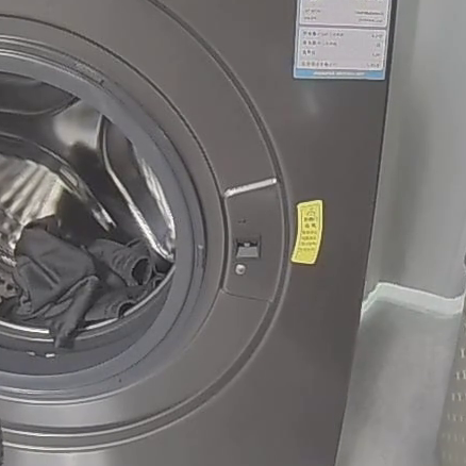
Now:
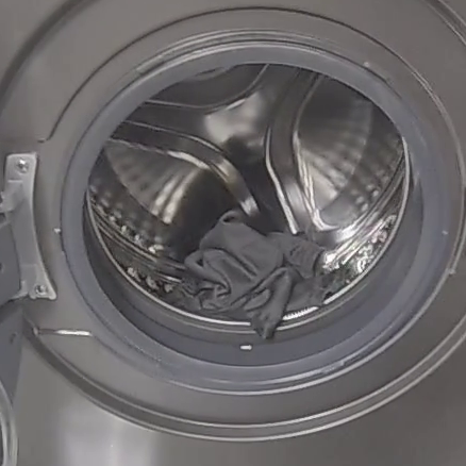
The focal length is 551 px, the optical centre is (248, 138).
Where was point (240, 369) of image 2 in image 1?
[30, 377]
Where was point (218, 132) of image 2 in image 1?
[66, 137]
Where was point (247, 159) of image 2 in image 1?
[93, 164]
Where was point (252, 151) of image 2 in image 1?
[95, 156]
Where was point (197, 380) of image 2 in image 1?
out of view
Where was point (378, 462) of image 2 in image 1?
out of view
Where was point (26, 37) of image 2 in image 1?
out of view
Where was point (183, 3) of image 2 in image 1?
out of view
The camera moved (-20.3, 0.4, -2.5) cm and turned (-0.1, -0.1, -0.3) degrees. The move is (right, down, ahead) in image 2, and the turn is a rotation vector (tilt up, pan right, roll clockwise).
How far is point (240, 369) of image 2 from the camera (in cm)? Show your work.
Match in image 1: (30, 377)
Lens distortion: too large to triangulate
Depth by eye ≈ 49.5 cm
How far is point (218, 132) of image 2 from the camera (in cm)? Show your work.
Match in image 1: (66, 137)
Lens distortion: too large to triangulate
Depth by eye ≈ 71.5 cm
